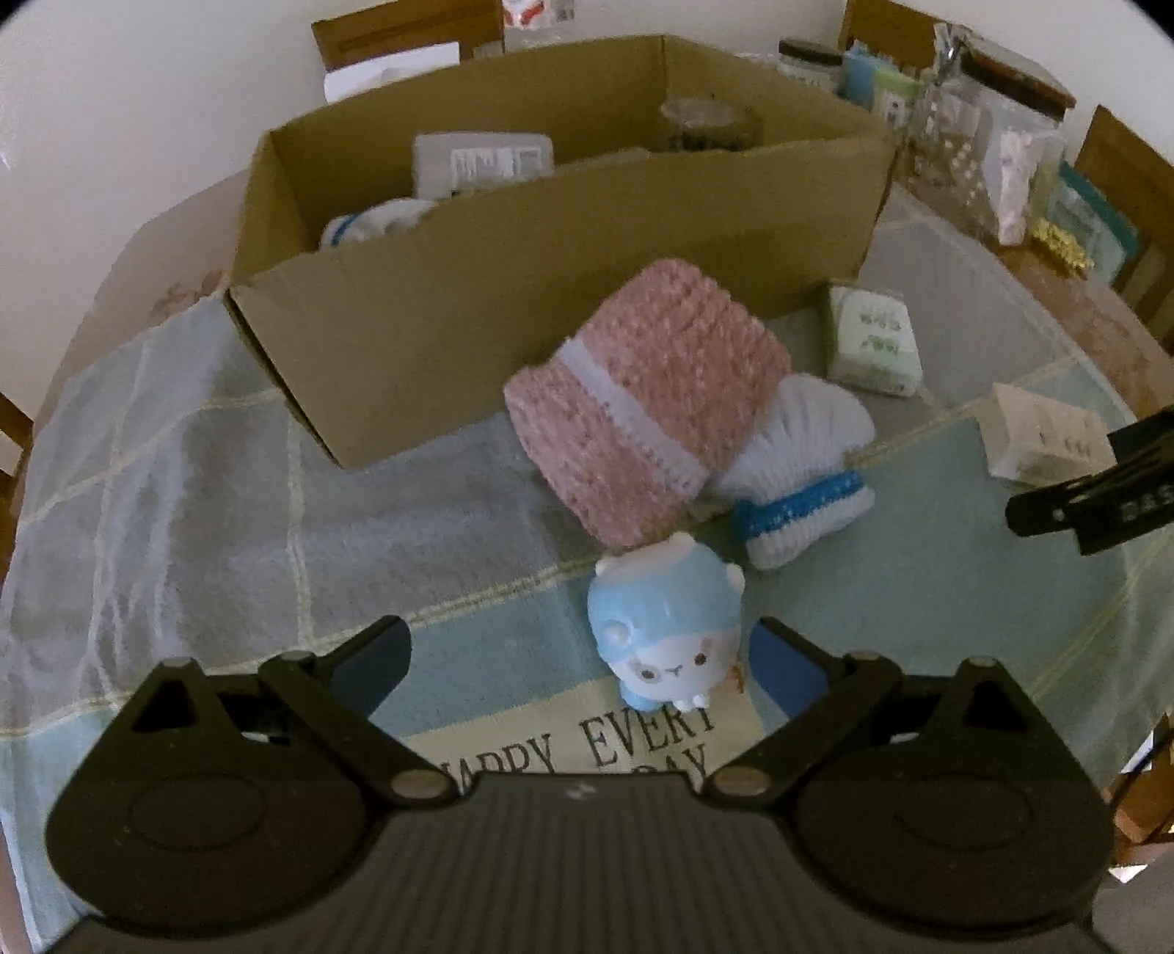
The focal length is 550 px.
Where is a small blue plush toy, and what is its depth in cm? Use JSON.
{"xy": [668, 624], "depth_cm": 14.3}
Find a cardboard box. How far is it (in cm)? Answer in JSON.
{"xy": [557, 243], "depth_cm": 17.2}
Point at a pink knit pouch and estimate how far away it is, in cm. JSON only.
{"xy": [646, 404], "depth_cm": 15.7}
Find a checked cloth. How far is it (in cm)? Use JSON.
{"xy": [183, 500], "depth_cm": 22.0}
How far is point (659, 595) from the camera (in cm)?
14.7
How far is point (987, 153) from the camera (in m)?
0.278
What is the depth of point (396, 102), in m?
0.267
